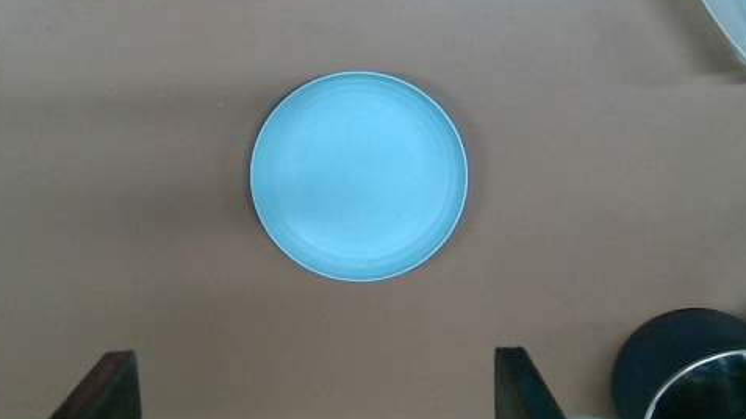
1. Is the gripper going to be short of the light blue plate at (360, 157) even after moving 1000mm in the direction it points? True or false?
false
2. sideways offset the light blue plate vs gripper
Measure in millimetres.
Compared with the fingertips, the light blue plate sits off to the side by 16mm right.
